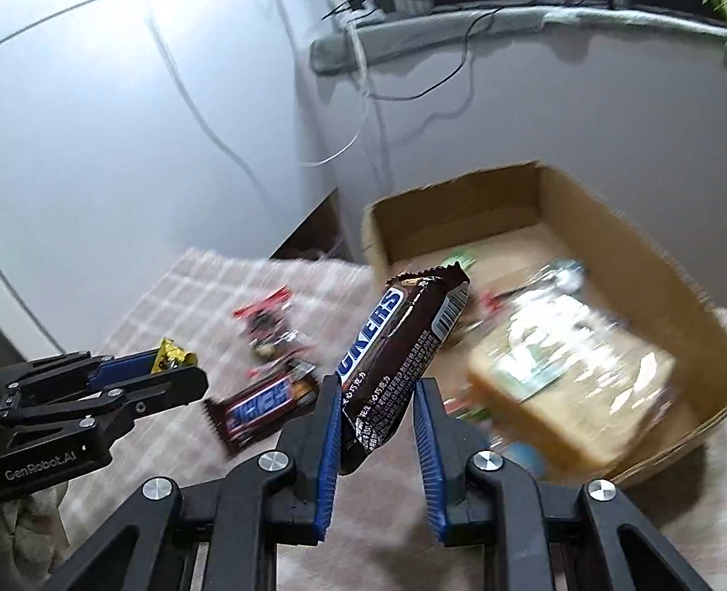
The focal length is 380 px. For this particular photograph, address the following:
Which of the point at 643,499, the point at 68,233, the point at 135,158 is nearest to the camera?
the point at 643,499

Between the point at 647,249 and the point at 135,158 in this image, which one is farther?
the point at 135,158

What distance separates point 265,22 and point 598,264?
657mm

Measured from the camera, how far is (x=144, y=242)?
445mm

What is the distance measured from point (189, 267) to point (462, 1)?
49.86 inches

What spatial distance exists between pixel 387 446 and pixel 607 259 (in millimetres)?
201

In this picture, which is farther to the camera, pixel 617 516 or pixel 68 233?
pixel 68 233

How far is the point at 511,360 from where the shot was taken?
19.1cm

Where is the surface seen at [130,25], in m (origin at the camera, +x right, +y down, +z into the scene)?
(-0.313, -0.355, 0.337)

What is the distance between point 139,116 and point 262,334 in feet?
1.189

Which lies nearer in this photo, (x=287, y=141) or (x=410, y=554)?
(x=410, y=554)

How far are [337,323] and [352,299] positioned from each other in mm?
28

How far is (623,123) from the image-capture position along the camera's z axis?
452 millimetres

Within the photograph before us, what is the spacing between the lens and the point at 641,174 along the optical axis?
1.593ft

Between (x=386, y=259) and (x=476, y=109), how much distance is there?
40.1 centimetres

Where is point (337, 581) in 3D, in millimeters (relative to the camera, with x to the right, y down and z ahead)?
(-15, 150, 159)

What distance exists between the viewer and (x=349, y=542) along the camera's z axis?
17.6 cm

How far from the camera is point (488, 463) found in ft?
0.248

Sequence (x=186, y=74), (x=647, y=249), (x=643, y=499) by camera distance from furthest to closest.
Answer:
(x=186, y=74) → (x=647, y=249) → (x=643, y=499)

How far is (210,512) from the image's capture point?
0.213 ft

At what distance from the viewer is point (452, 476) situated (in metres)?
0.074

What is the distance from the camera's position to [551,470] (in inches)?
6.35

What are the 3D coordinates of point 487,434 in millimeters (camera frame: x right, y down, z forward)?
(67, 76, 191)
